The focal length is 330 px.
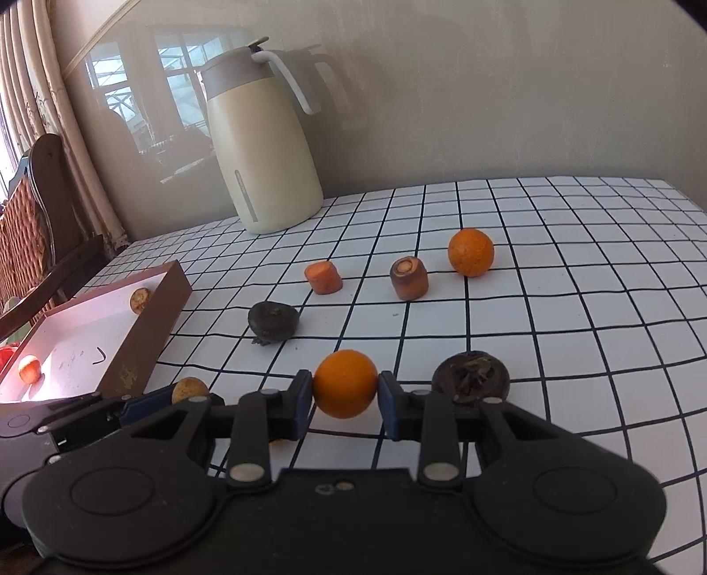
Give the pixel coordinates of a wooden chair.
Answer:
(40, 212)

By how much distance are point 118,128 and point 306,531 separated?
0.855m

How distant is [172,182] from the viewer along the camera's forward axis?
61.6 centimetres

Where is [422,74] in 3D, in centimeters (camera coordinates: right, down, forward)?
(10.9, -32.4, 38.5)

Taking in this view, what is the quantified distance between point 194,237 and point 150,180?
24.4 centimetres

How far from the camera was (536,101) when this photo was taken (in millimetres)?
355

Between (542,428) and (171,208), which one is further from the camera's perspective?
(171,208)

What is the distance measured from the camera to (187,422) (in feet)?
0.244

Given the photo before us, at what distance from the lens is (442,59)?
36.2 centimetres

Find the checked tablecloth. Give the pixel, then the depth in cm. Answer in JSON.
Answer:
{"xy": [575, 310], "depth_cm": 20.1}

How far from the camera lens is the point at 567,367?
0.552 feet

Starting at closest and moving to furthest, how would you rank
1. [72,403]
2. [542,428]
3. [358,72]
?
[542,428] → [72,403] → [358,72]

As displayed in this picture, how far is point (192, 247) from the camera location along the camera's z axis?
20.49 inches

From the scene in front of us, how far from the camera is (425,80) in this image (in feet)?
1.279

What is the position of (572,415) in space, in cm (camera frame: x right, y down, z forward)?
(12.5, 6.3, 14.3)

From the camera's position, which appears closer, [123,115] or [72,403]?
[72,403]

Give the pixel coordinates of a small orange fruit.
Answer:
(30, 368)

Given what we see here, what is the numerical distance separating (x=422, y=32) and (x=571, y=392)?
47.1 centimetres

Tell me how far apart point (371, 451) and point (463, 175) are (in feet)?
1.433

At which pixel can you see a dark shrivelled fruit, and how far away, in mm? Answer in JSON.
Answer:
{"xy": [273, 320], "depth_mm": 252}

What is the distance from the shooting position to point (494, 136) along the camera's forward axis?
0.410m

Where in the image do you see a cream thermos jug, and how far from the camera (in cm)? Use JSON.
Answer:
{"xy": [265, 146], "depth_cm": 39.0}
